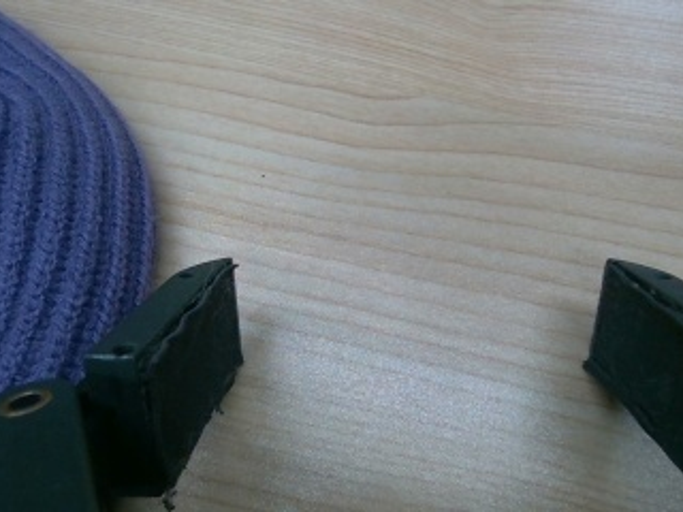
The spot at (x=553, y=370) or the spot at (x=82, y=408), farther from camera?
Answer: The spot at (x=553, y=370)
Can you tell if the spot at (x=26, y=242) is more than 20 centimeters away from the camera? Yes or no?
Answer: No
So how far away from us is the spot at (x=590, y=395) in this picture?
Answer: Roughly 9.5 centimeters
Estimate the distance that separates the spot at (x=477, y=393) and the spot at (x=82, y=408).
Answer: Roughly 7.2 centimeters
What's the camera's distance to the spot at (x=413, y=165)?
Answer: Roughly 12.5 centimeters
